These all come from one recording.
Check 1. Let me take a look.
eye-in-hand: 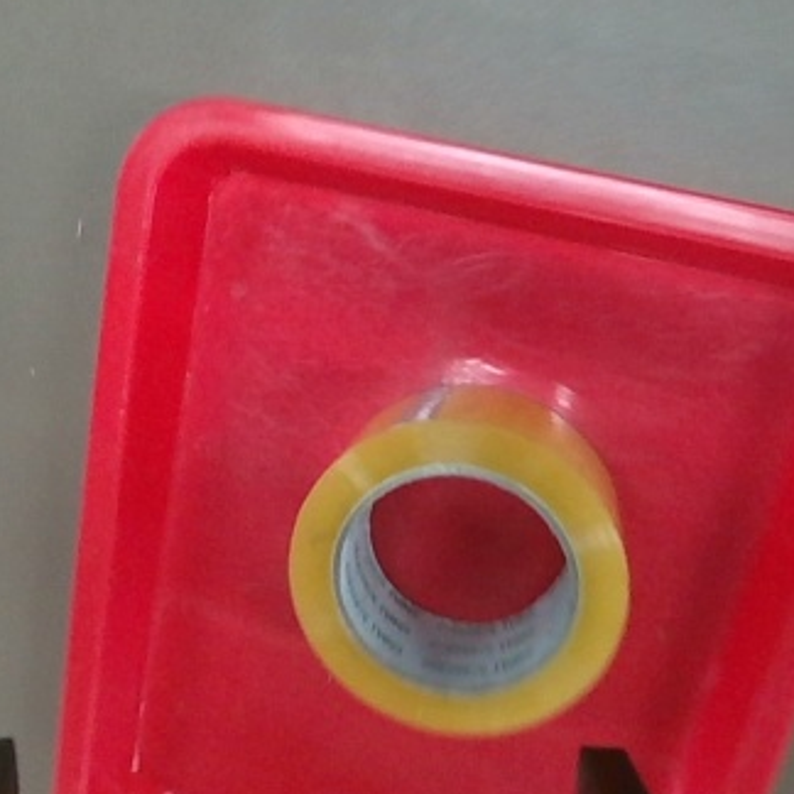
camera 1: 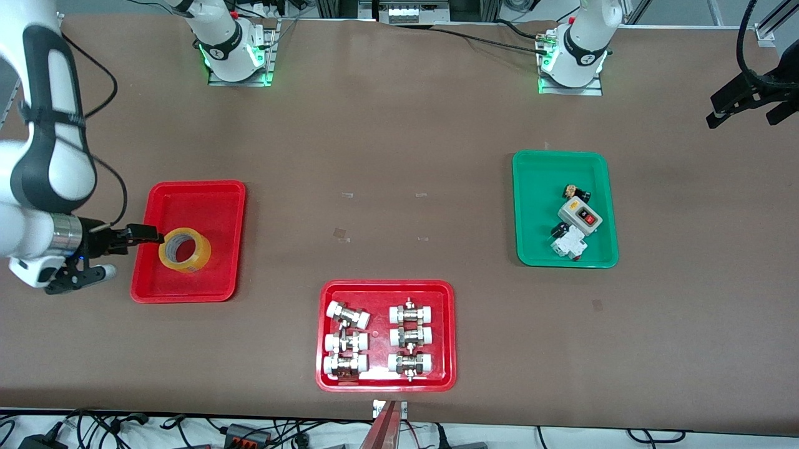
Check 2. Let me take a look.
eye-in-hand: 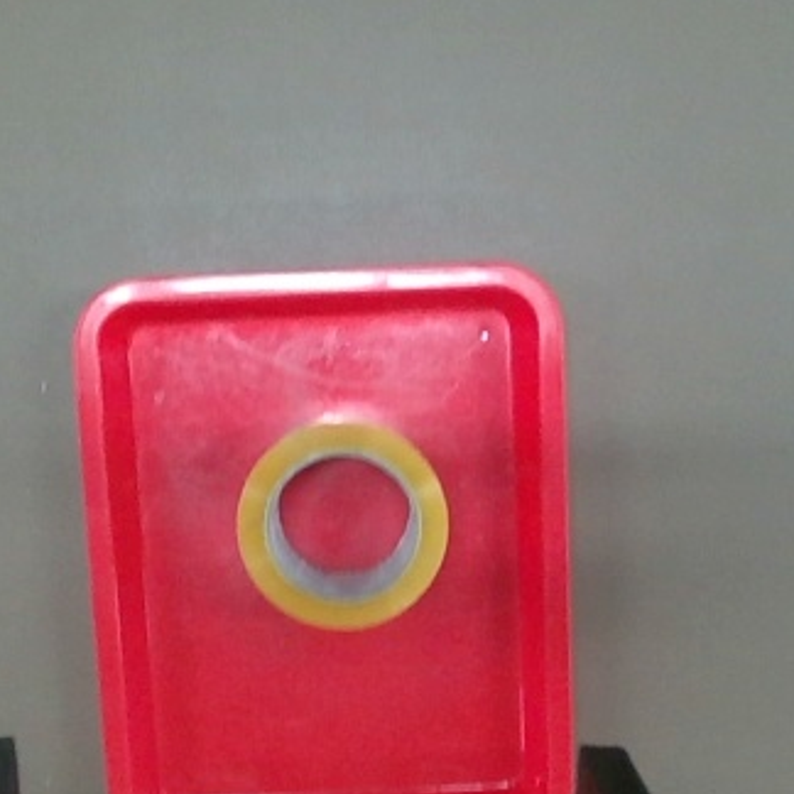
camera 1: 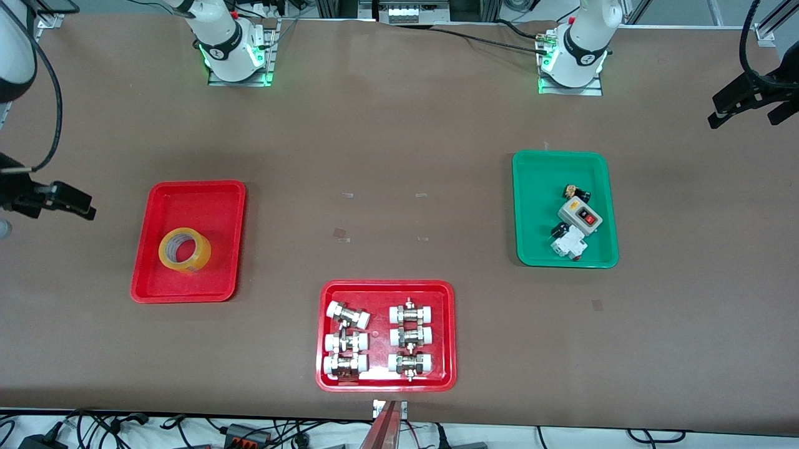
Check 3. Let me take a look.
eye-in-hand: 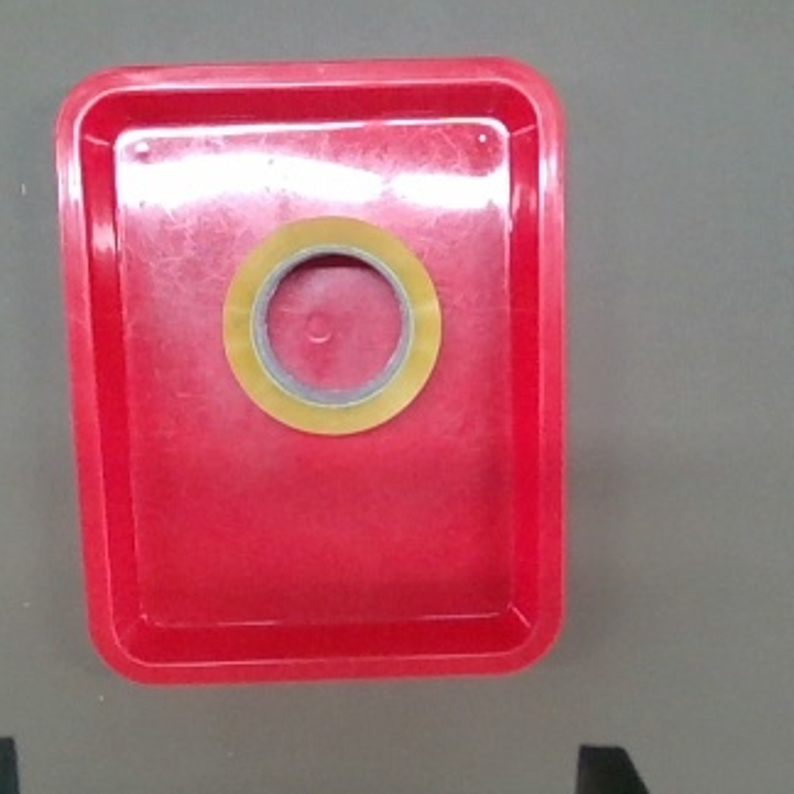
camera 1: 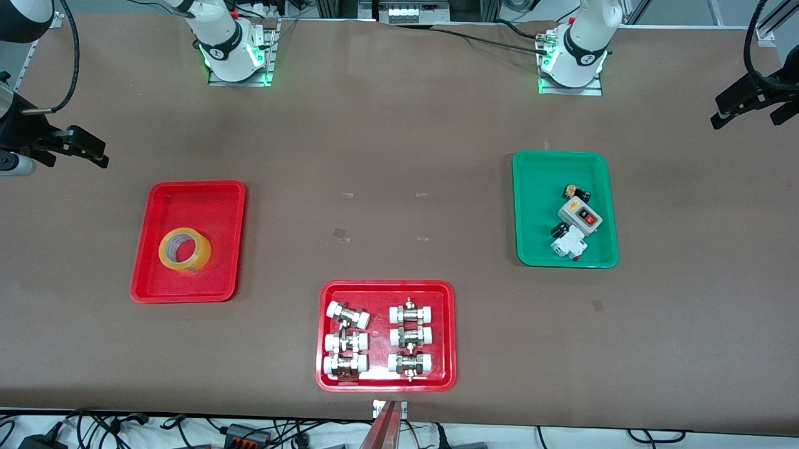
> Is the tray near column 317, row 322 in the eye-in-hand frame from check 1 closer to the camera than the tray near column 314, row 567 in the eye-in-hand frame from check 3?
Yep.
